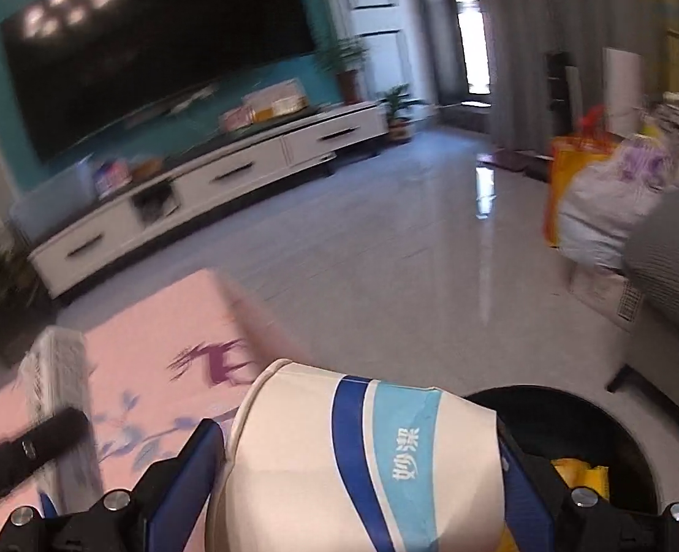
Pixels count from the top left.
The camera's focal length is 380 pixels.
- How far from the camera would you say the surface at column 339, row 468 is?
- Its depth is about 10 cm.
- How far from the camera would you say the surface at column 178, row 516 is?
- Its depth is about 7 cm.
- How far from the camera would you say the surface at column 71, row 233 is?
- Its depth is about 152 cm.
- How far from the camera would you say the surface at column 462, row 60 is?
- Its depth is about 237 cm.
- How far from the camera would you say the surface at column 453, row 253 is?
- Its depth is about 120 cm.
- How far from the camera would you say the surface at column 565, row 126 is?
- Its depth is about 138 cm.
